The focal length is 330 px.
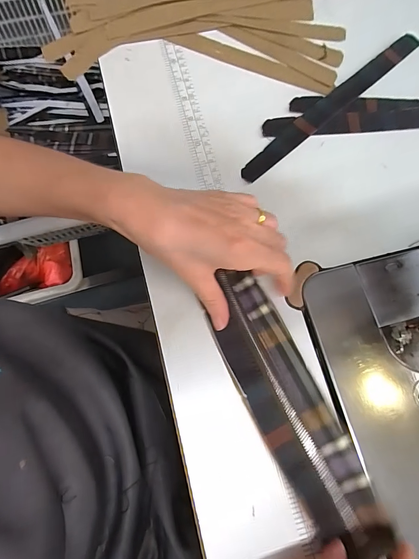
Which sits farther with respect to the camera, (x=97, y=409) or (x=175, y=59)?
(x=175, y=59)

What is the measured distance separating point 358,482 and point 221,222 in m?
0.204

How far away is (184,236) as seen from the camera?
220 mm

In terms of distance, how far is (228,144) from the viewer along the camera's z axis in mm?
322

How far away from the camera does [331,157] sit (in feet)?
1.054

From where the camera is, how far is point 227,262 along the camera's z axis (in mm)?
228

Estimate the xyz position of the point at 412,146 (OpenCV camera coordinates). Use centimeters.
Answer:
(20.0, -13.2, 33.0)

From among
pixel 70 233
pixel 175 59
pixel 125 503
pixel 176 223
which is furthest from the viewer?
pixel 70 233

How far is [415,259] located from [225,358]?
0.617 feet

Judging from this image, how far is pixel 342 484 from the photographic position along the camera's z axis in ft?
0.788

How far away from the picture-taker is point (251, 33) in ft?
1.182

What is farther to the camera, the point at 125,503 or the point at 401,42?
the point at 401,42

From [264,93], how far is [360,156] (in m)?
0.116

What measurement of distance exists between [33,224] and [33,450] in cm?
30.0

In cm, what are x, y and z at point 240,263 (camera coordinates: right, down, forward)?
(2.1, -1.1, 22.8)

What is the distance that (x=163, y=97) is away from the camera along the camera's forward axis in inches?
13.30

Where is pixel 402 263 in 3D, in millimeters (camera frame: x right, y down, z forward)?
(167, -15, 294)

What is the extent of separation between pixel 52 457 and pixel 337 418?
197 mm

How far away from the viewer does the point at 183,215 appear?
222 mm

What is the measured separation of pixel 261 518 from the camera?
238 mm

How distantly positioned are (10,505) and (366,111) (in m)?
0.415

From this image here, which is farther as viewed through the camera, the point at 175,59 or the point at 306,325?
the point at 175,59

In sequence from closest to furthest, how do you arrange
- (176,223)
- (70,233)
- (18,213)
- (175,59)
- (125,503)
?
1. (176,223)
2. (18,213)
3. (125,503)
4. (175,59)
5. (70,233)
